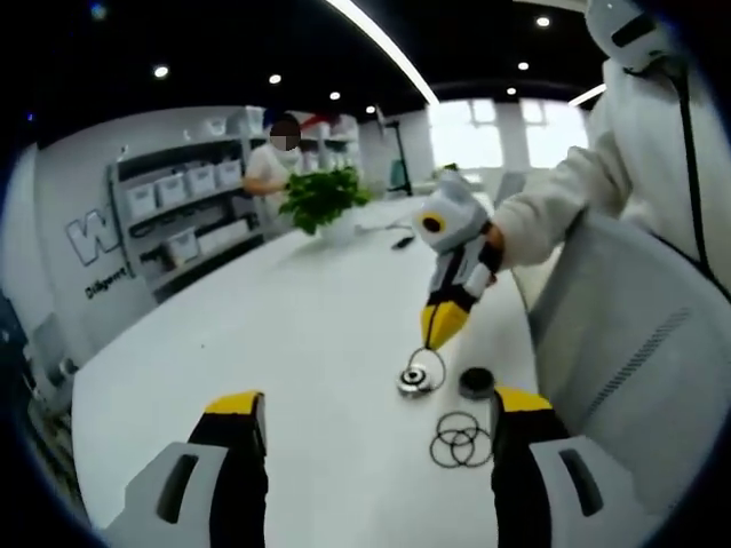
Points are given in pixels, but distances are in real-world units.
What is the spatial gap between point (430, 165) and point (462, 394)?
17.450ft

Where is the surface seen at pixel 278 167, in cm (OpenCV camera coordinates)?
(-60.8, -74.2, 150.6)

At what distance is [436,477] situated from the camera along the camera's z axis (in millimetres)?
153

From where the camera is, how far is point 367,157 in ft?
16.367

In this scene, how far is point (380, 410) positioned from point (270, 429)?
13.5cm

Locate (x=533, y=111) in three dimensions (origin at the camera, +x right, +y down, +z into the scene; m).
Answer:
(3.413, -3.398, 3.261)

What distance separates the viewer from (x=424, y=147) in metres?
4.671

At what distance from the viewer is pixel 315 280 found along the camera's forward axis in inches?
25.17

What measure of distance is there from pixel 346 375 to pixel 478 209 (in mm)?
266

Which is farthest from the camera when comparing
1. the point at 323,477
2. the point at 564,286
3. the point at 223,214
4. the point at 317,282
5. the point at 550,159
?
the point at 550,159

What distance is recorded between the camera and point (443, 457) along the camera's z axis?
0.564ft

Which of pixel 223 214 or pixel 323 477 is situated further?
pixel 223 214

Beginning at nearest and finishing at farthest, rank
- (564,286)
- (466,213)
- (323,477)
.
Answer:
(323,477)
(466,213)
(564,286)

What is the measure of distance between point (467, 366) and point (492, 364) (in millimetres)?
34

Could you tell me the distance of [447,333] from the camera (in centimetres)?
22.0

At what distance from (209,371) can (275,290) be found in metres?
0.316

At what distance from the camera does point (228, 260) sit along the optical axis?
2.565 metres

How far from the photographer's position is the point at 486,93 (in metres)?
3.587

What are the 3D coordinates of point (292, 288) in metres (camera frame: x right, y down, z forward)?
(-0.193, 0.038, 0.619)

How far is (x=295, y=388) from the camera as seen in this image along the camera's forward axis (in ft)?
0.965

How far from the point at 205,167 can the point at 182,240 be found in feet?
2.313

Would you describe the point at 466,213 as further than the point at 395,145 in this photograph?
No

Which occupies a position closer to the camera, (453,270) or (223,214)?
(453,270)
